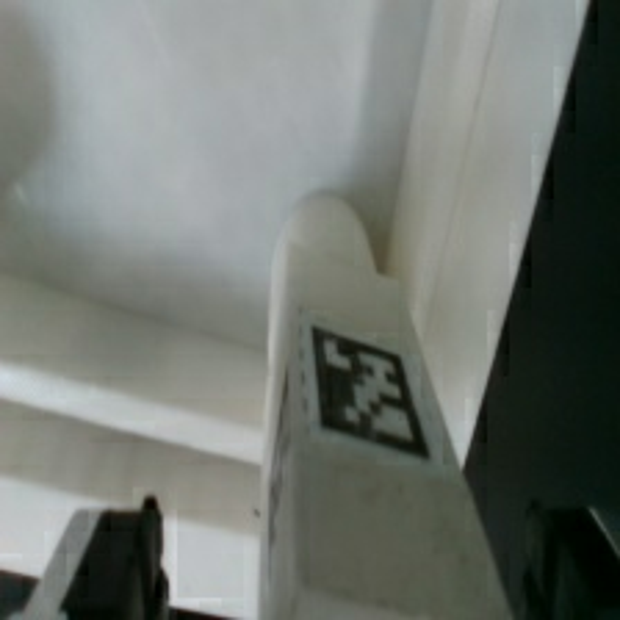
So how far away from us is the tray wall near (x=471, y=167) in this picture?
4.2 inches.

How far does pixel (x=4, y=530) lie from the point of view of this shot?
4.9 inches.

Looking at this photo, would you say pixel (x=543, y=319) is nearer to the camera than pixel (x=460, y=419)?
No.

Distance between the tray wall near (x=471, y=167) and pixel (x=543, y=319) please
2.6 inches.

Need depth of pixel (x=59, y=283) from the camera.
5.3 inches.

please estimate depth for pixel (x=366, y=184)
5.3 inches.

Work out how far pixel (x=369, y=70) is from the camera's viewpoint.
4.9 inches.

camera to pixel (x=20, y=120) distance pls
4.8 inches.

